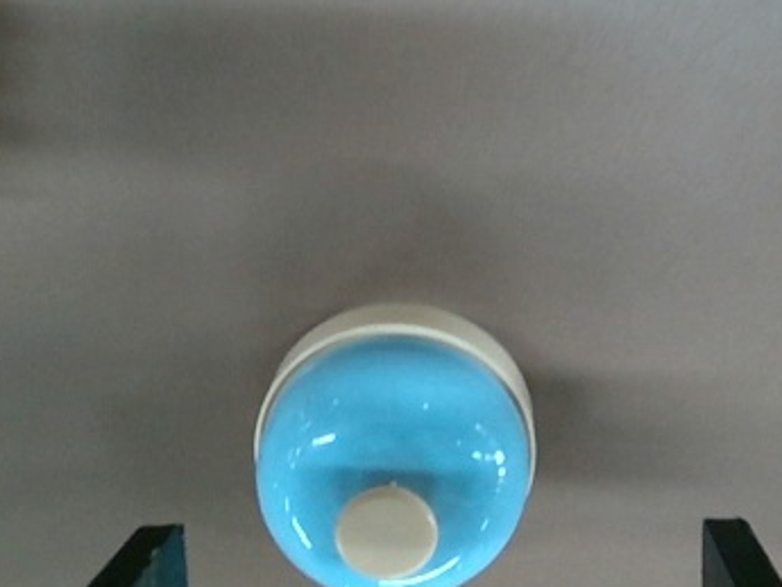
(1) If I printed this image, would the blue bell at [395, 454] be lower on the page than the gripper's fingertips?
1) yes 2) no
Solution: 2) no
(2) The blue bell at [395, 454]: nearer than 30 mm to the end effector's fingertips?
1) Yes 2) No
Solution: 1) Yes
